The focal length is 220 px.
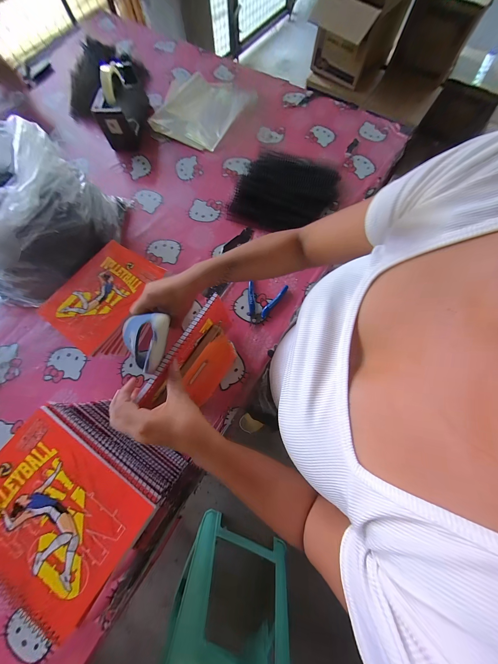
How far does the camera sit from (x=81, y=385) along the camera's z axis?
1.457ft

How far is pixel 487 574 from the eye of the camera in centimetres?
9.8

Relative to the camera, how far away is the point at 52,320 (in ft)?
1.359

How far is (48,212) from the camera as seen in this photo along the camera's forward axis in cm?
39.8

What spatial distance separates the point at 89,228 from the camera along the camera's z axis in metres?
0.451

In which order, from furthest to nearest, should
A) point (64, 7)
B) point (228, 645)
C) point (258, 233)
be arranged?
point (64, 7), point (228, 645), point (258, 233)

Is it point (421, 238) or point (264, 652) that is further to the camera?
point (264, 652)

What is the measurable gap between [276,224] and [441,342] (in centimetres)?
46.4

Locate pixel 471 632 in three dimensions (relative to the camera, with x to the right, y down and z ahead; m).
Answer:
(0.093, 0.125, 0.091)

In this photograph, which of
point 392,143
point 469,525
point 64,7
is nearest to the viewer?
point 469,525

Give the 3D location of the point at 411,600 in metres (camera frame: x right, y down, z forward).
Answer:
(0.082, 0.135, 0.111)

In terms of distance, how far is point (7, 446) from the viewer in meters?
0.276

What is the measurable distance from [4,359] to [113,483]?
1.382ft

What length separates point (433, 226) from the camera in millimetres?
172

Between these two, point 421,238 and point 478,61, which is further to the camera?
point 478,61

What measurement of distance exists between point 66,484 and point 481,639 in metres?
0.361

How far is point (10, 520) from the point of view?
0.250m

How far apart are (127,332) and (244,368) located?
0.222m

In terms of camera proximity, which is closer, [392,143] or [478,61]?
[392,143]

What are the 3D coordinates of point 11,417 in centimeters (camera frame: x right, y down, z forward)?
(-46.5, 16.8, 43.0)

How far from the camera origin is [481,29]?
1.214 m

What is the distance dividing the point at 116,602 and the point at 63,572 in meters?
0.206

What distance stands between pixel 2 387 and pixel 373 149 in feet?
3.505
